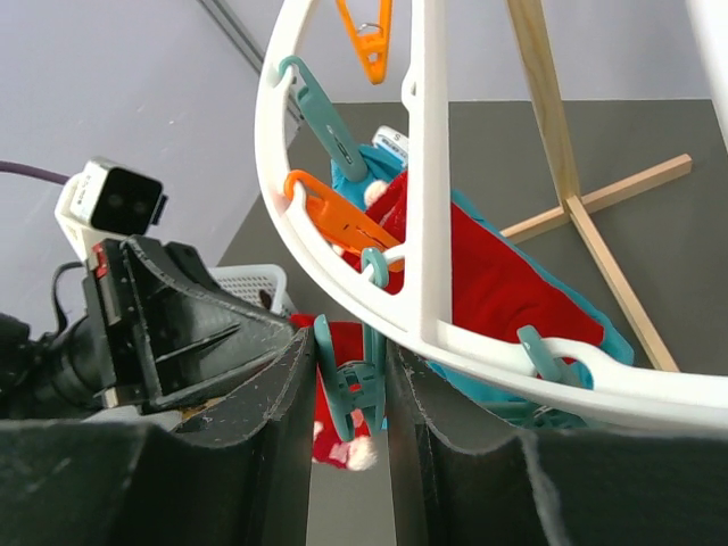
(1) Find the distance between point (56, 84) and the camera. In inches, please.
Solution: 26.1
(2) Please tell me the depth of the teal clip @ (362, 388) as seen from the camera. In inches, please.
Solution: 5.8
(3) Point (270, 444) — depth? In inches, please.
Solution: 2.5
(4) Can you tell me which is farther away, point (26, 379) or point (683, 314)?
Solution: point (683, 314)
